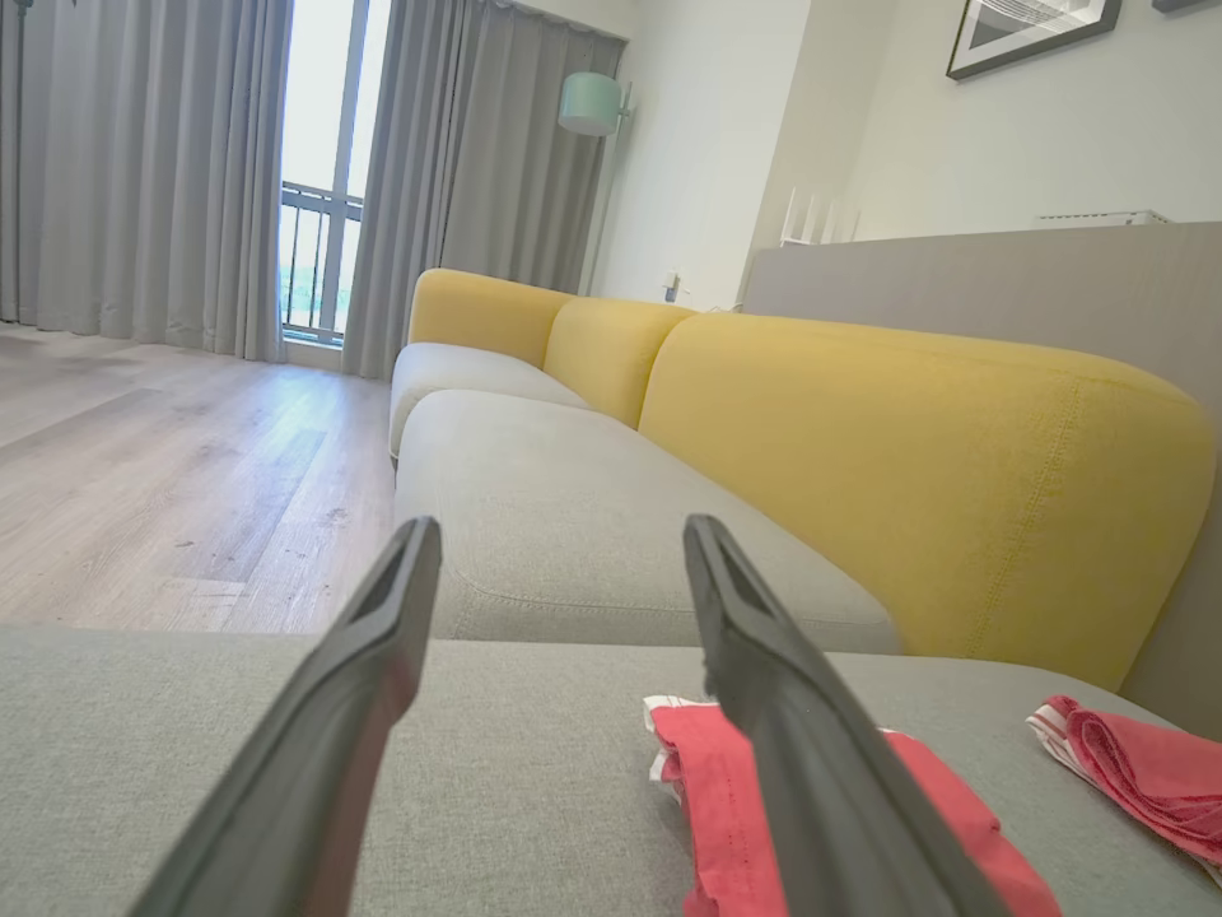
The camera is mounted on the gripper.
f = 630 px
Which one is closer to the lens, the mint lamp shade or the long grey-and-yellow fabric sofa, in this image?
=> The long grey-and-yellow fabric sofa
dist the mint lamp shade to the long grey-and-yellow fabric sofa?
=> 2.82 meters
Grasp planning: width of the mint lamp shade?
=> 0.32 meters
